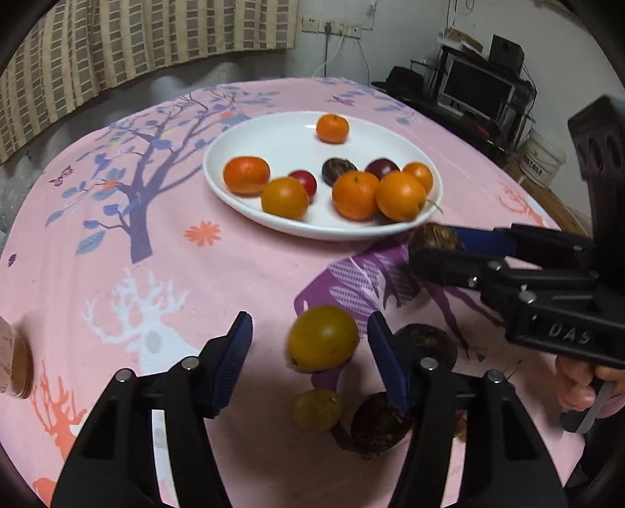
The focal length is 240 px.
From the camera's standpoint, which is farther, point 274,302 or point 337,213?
point 337,213

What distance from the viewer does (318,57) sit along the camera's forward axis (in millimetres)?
862

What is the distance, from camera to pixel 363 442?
0.323ft

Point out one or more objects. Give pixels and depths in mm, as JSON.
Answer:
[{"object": "yellow-orange fruit", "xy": [324, 338], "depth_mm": 118}, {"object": "smaller yellow fruit", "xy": [316, 410], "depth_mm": 104}, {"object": "white plate", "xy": [273, 132], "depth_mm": 295}]

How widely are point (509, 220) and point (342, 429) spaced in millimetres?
325

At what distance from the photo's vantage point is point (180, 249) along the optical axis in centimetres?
17.9

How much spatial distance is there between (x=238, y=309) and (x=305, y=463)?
4.28 inches

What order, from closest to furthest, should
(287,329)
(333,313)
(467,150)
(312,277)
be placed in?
1. (333,313)
2. (287,329)
3. (312,277)
4. (467,150)

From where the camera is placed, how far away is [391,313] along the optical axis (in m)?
0.164

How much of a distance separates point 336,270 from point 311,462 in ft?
0.439

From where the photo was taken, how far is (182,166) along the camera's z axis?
25.9 centimetres

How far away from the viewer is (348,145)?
304mm

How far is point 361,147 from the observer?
30.3cm

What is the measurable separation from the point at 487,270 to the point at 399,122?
404 mm

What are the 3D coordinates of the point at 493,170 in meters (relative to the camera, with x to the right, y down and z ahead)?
(0.332, -0.158, 0.319)

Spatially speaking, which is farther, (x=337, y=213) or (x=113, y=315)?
(x=337, y=213)

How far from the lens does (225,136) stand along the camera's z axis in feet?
0.819

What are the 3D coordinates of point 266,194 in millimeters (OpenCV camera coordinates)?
(-32, -47, 174)
